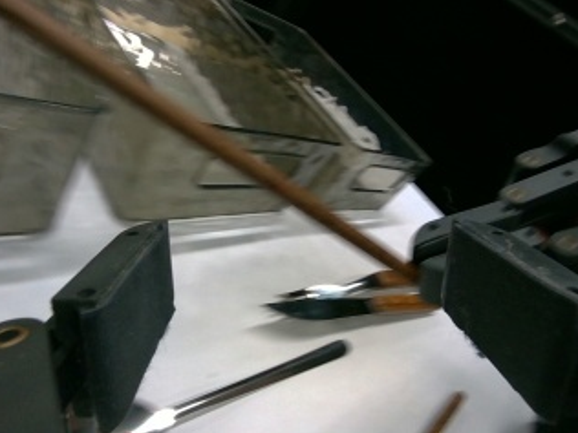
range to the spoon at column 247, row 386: 19.7 centimeters
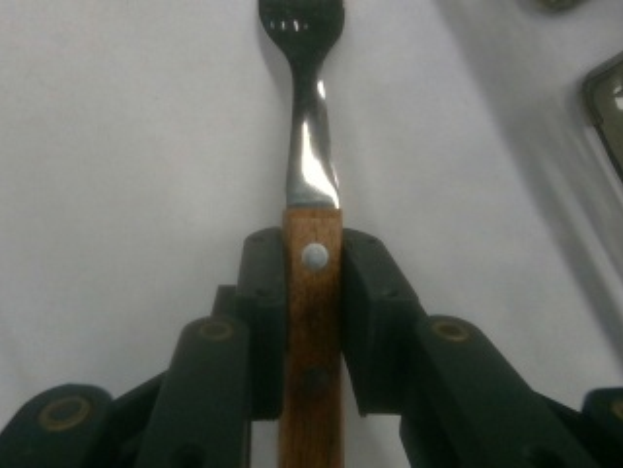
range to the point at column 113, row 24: 11.3 centimeters
